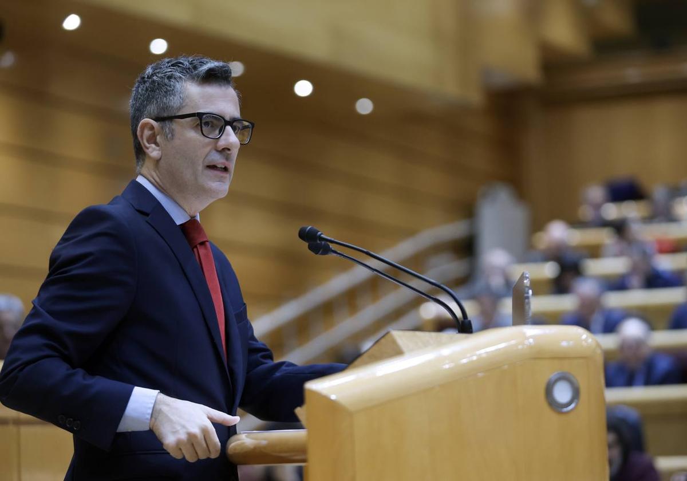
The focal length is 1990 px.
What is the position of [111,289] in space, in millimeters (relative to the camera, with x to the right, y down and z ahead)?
(-316, 67, 2709)

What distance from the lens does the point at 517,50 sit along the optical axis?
15.9m

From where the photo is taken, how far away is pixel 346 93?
490 inches

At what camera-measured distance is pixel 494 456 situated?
243 cm

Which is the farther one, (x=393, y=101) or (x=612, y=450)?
(x=393, y=101)

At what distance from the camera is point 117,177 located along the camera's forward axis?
10648mm

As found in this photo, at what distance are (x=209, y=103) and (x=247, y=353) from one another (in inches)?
17.6

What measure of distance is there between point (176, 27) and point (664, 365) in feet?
9.59

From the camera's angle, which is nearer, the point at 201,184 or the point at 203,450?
the point at 203,450

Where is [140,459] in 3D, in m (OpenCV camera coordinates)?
(-0.27, 0.30, 2.69)

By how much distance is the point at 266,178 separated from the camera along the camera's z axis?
13.0 metres

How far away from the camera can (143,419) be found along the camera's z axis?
257 centimetres

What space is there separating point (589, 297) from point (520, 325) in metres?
8.80

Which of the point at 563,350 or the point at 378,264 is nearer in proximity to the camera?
the point at 563,350

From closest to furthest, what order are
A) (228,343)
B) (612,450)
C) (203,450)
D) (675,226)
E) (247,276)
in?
(203,450) → (228,343) → (612,450) → (247,276) → (675,226)

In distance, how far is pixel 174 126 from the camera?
3.02 meters

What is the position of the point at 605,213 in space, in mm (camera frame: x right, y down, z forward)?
(2132, -221, 16187)

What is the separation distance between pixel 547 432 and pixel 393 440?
0.82 ft

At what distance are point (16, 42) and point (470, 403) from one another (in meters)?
7.27

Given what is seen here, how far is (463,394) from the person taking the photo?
2.41 meters

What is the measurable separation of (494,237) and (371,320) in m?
3.20

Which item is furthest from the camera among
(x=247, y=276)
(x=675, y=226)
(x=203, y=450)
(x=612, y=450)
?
(x=675, y=226)

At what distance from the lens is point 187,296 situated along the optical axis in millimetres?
2881
